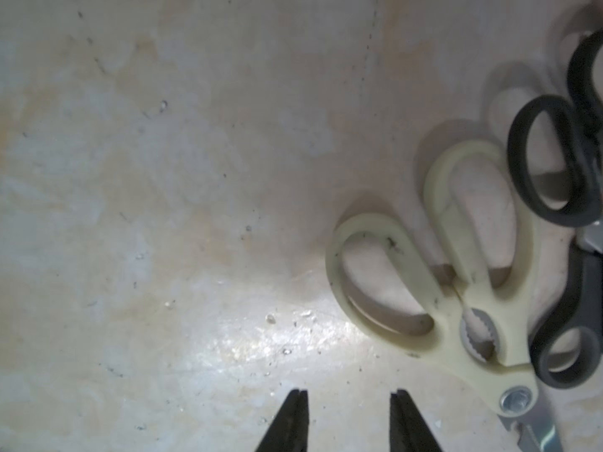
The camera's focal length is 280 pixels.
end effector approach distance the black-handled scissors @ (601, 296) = 4 cm
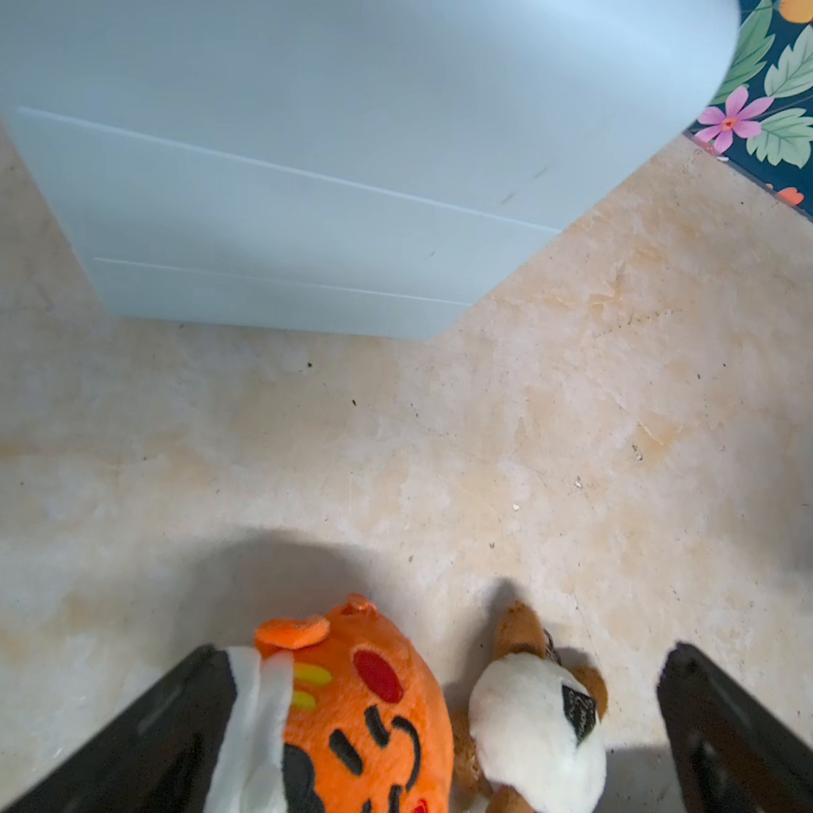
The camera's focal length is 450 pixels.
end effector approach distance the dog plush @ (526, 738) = 4 cm
